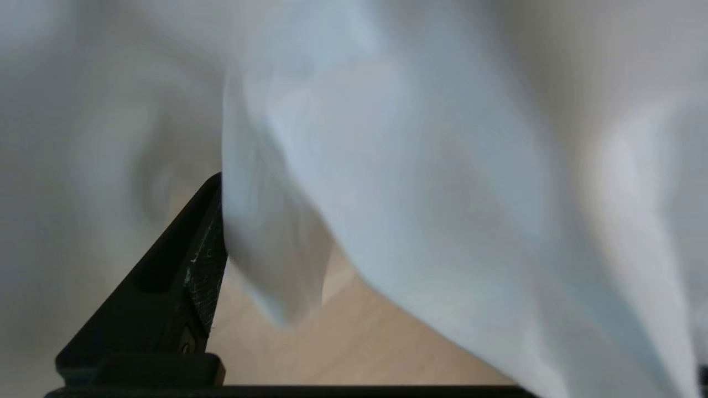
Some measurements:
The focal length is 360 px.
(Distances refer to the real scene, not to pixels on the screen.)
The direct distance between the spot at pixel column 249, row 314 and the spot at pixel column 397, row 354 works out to 34.2 centimeters.
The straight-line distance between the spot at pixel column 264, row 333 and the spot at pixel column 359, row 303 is 19.9 centimeters.
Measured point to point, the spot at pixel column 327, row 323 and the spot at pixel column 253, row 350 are 15.0 centimeters apart.
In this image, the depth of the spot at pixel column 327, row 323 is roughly 72.8 centimeters.
